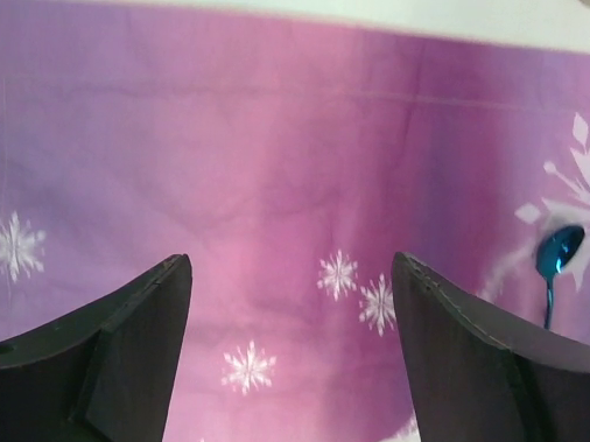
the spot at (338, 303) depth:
35.6 cm
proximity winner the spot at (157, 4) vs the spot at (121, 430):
The spot at (121, 430)
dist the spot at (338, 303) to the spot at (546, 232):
19.5 cm
